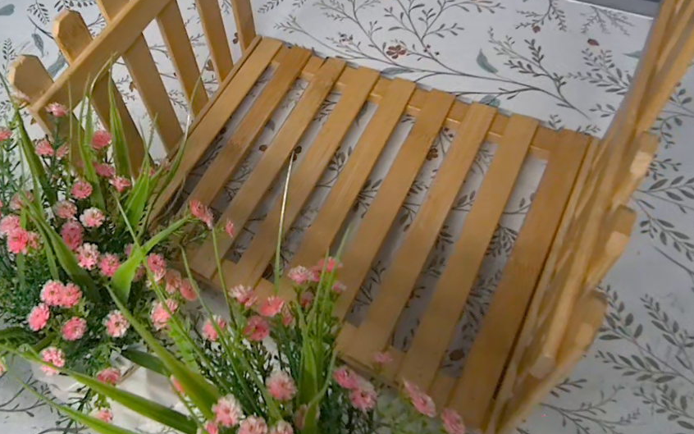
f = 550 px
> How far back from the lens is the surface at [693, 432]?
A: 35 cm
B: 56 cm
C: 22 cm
A
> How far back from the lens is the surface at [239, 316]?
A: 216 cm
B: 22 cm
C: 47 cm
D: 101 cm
B
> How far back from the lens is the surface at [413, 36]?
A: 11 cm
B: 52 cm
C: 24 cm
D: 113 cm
B
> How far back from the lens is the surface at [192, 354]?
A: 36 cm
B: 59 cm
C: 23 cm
C
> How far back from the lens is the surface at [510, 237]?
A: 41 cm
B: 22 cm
A
